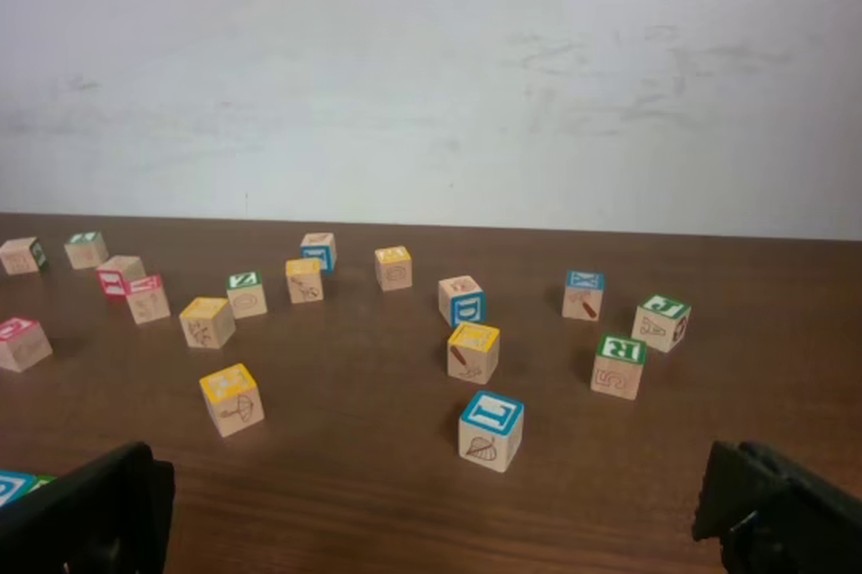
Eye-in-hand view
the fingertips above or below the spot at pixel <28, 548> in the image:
above
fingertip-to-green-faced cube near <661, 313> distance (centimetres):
37.2
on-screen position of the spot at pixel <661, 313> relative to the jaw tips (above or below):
above
